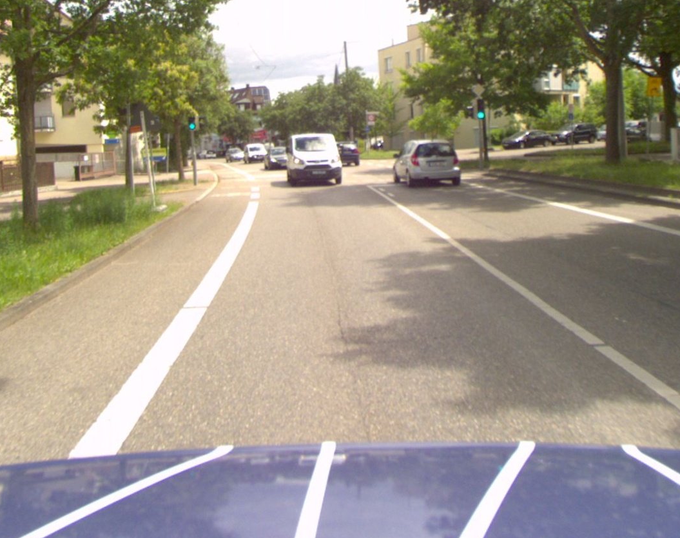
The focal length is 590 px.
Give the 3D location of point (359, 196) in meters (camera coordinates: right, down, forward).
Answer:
(0.60, -2.32, 18.41)

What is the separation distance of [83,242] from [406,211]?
757 centimetres

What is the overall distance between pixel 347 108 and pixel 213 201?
119 ft

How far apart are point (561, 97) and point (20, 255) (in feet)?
202

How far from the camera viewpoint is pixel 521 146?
46.2m

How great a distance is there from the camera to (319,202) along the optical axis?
16.6 meters

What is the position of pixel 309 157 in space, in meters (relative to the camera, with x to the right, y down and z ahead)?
(-1.15, -4.18, 21.57)

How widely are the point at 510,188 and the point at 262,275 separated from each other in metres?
13.5

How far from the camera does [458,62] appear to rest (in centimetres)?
3125

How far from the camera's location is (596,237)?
9.86 metres

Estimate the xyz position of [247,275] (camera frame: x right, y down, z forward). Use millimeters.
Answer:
(-1231, 47, 7869)

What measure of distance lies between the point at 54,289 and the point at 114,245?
9.72ft

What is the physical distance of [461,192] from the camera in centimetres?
1863

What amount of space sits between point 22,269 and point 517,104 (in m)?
27.2

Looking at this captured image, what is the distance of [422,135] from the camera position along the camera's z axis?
62.1 meters

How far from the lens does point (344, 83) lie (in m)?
54.2

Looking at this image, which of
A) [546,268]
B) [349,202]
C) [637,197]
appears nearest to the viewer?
[546,268]

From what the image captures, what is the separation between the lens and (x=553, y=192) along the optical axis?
17.1 m

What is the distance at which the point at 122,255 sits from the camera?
914 cm

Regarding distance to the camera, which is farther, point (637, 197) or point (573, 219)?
point (637, 197)

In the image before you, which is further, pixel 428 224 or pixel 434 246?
pixel 428 224

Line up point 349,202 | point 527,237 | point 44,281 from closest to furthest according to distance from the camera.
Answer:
1. point 44,281
2. point 527,237
3. point 349,202

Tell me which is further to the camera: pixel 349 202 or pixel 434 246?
pixel 349 202
